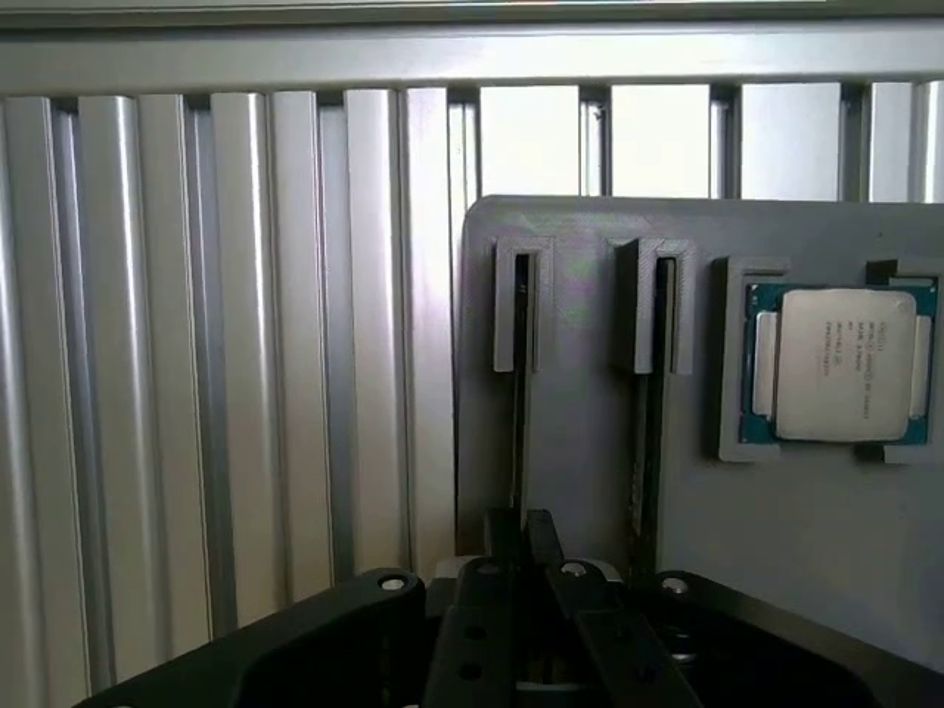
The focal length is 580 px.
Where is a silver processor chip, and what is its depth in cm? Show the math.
Location: (847, 339)
Opposite edges: (841, 442), (849, 290)
Span in the image = √((849 − 841)² + (442 − 290)²) = 152 px
Real span ≈ 4.1 cm
Depth = focal length × real span / span in the image = 580 × 4.1 / 152 = 15.6 cm
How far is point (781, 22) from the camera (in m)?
0.17
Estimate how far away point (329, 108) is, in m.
0.18
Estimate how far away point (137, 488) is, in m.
0.18
